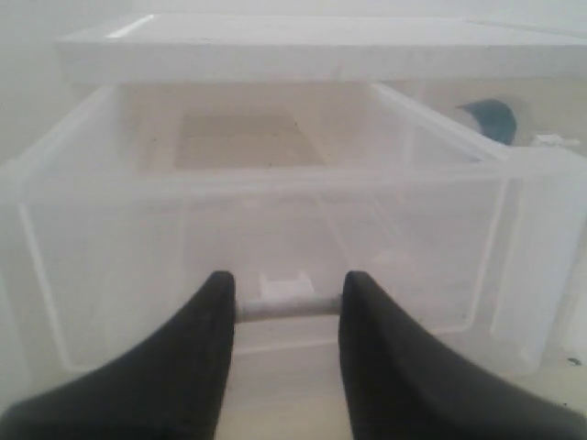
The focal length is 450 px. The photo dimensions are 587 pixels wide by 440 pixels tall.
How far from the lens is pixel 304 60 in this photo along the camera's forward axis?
218 millimetres

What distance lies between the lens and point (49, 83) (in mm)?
435

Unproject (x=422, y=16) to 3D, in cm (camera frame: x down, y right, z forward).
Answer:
(-18.3, 13.1, 45.7)

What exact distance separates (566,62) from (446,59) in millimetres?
71

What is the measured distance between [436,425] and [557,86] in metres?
0.268

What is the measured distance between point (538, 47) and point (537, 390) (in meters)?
0.236

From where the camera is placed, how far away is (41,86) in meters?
0.436

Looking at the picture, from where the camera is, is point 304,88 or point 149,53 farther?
point 304,88

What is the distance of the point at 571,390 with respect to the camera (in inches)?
12.78

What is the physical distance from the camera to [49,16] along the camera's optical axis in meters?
0.408

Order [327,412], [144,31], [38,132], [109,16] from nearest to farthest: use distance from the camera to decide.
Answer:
[327,412] < [144,31] < [109,16] < [38,132]

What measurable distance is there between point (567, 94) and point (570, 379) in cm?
21.0

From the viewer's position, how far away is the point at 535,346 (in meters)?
0.339

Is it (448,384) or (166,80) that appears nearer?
(448,384)

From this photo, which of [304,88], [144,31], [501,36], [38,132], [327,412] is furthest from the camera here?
[38,132]

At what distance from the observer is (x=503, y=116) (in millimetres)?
271

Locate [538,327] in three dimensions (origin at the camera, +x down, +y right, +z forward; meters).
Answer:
(0.095, 0.183, 0.338)

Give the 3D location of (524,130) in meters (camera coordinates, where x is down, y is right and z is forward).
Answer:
(-0.042, 0.141, 0.276)

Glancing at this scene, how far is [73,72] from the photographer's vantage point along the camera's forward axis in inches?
7.93

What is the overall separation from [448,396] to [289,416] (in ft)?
0.893

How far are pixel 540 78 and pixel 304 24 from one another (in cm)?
18.4

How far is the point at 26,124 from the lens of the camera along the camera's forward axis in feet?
1.485
